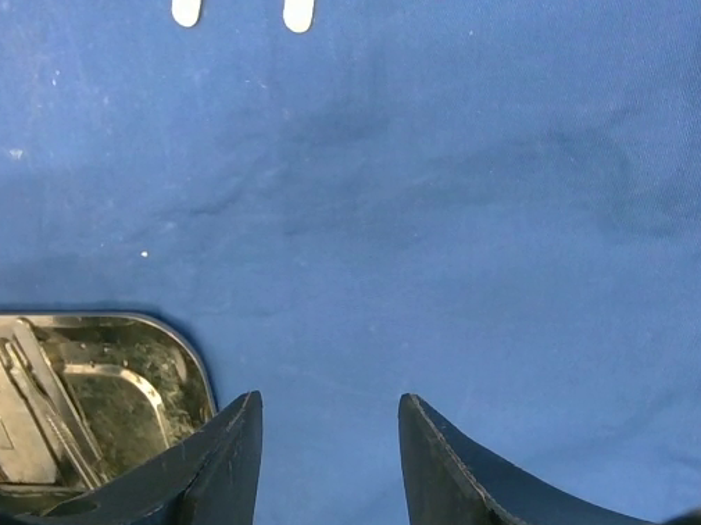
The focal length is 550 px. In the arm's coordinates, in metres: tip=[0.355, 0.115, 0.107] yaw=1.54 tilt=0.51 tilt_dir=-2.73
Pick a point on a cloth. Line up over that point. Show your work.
Cloth: pixel (485, 206)
Spot straight below the gripper: (381, 297)
Gap right in the image ≈ 0.038 m
Gap up in the image ≈ 0.040 m
Image right, in the arm's axes = (cos(yaw), sin(yaw)) = (cos(1.54), sin(1.54)) = (0.031, 1.000)
Image up, in the arm's axes = (-sin(yaw), cos(yaw)) = (-1.000, 0.031)
Move = gap right · image right + gap up · image up = 0.038 · (0.031, 1.000) + 0.040 · (-1.000, 0.031) = (-0.039, 0.039) m
Target = tip + move = (0.355, 0.115) + (-0.039, 0.039) = (0.316, 0.154) m
Length of the move = √((-0.039)² + 0.039²) = 0.055 m
Lined up before the move (within 0.02 m)? 0.055 ≥ 0.02, so no
